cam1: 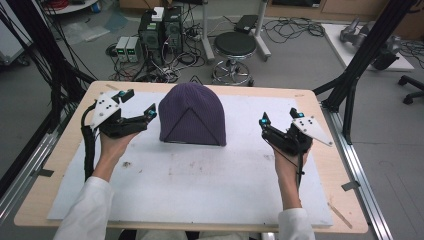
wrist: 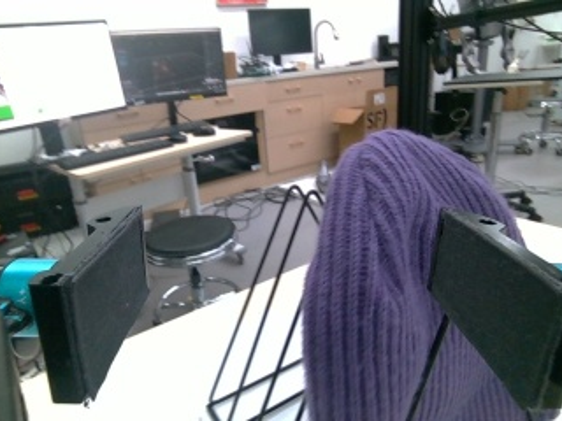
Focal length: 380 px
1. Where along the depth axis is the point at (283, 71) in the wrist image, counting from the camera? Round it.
11 ft
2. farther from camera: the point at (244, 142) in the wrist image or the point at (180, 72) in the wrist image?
The point at (244, 142) in the wrist image
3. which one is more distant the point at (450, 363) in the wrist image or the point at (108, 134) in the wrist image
The point at (108, 134) in the wrist image
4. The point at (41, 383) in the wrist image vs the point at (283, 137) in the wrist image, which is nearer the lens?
The point at (41, 383) in the wrist image
